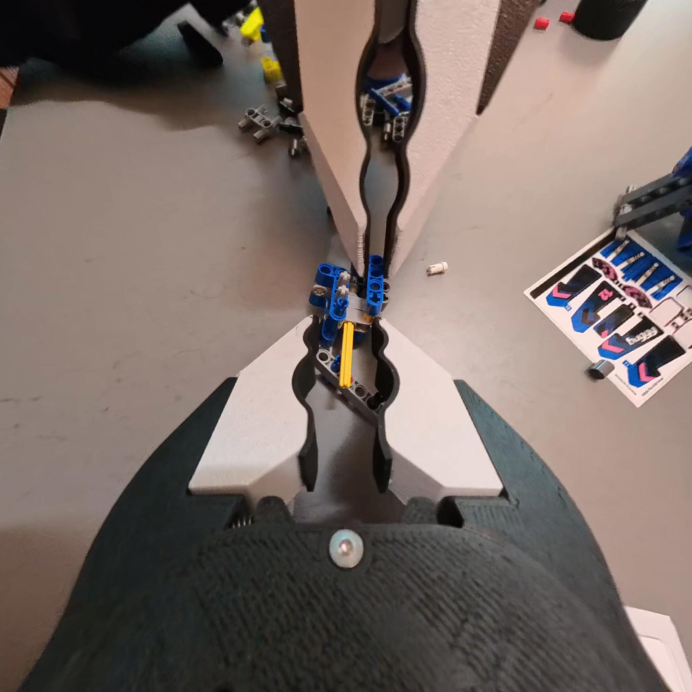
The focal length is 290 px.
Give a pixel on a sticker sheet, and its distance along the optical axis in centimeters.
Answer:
[617, 318], 16.1 centimeters

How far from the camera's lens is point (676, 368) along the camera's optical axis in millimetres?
152

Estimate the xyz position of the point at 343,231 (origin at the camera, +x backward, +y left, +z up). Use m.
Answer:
(-0.125, 0.001, 0.049)

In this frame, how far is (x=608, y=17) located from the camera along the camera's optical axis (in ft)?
0.718

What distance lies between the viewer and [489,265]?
0.565 feet

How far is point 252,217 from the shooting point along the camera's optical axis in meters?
0.184

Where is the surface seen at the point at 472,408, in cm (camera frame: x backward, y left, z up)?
(-8.2, -3.6, -1.8)

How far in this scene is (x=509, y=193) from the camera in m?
0.188

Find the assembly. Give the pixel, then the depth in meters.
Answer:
(337, 299), 0.128 meters

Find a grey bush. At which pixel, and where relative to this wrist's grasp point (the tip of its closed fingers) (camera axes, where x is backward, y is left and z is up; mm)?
[599,368], offset (6, -128, -26)

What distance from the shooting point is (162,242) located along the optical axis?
0.178 meters

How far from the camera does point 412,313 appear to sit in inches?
6.43

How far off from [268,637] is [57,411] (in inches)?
6.83

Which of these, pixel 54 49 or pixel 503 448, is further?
pixel 54 49

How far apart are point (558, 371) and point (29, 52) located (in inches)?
15.53

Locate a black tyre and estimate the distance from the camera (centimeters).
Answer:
[606,18], 22.0 centimeters

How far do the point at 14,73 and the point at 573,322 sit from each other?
1.535 feet

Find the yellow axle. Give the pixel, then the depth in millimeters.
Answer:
(346,354), 126 millimeters

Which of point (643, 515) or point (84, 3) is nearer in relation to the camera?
point (643, 515)

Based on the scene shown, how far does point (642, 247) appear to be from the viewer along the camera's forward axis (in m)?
0.174

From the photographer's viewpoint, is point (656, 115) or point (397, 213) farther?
point (656, 115)

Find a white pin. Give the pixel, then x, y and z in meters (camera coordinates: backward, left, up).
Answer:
(437, 268), at (-0.167, -0.053, 0.045)

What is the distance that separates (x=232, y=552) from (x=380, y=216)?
0.183 meters
